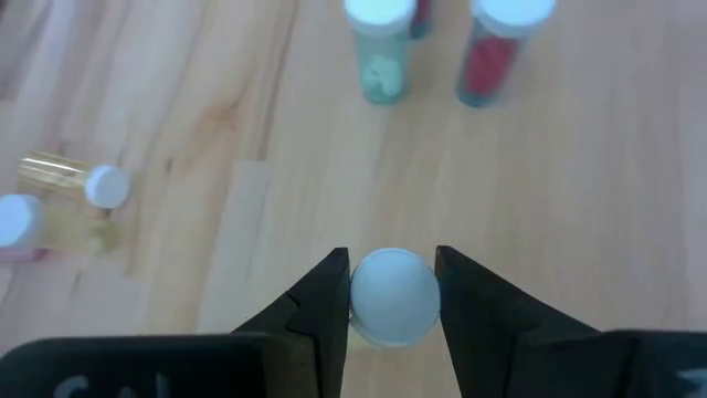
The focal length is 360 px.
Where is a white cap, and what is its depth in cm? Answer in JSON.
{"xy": [393, 282], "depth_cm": 9.7}
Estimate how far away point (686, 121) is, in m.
0.19
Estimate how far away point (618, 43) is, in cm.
18.4
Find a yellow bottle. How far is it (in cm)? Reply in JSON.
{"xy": [60, 175], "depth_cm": 24.4}
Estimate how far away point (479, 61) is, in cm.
15.3
